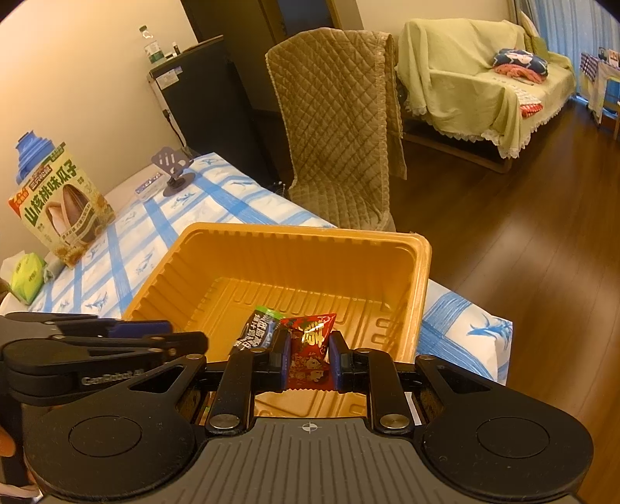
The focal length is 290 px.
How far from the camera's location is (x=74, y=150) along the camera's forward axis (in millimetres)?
875

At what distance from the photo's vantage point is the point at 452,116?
4.661 feet

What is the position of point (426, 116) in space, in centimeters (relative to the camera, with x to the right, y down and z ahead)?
(74.3, -95.7, 154.7)

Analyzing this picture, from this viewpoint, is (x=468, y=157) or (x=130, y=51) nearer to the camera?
(x=130, y=51)

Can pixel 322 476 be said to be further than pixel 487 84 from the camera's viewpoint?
No

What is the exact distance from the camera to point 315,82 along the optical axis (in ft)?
2.27

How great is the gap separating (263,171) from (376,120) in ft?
2.04

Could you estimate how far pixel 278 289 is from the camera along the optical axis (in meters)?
0.31

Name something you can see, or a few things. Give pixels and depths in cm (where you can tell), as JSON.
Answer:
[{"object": "blue bottle", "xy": [29, 155]}, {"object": "quilted chair", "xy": [341, 128], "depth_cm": 74.4}, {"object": "red snack packet", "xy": [310, 349], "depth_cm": 12.7}, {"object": "sunflower-seed box", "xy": [62, 206], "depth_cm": 47.3}, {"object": "green tissue pack", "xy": [27, 277]}]

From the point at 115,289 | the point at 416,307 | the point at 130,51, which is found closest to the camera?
the point at 416,307

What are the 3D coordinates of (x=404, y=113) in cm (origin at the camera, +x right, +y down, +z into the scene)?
(67.6, -109.2, 176.6)

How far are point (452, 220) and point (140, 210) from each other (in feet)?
4.36

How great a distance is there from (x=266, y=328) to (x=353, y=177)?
69.3 cm

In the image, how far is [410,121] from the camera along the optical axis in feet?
6.27

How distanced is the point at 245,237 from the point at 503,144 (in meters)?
1.61

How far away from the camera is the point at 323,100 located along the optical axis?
0.72 metres

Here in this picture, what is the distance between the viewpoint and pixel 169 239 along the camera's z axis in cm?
45.1

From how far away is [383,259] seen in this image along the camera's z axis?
9.42 inches
